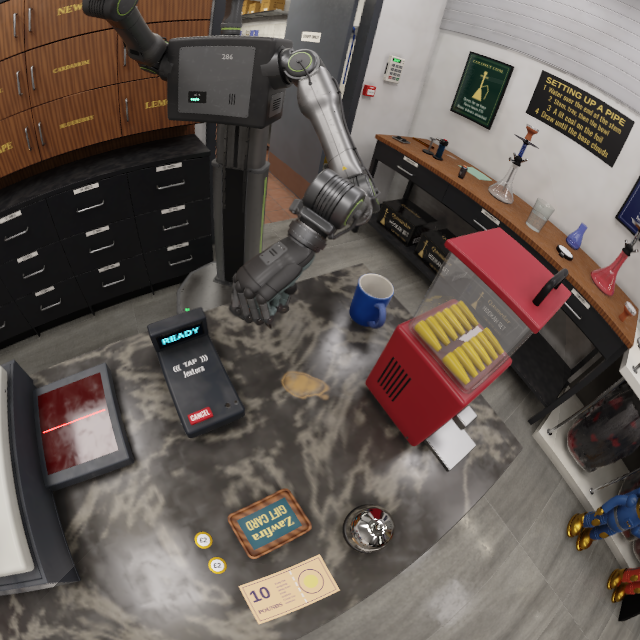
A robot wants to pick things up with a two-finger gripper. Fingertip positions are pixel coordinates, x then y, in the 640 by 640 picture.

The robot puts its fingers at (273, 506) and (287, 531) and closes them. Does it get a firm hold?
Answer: No

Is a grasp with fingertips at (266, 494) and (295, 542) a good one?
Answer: Yes

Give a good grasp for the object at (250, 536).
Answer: [[255, 499], [278, 550]]

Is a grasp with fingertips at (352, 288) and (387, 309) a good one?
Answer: Yes

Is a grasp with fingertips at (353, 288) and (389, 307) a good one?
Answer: Yes

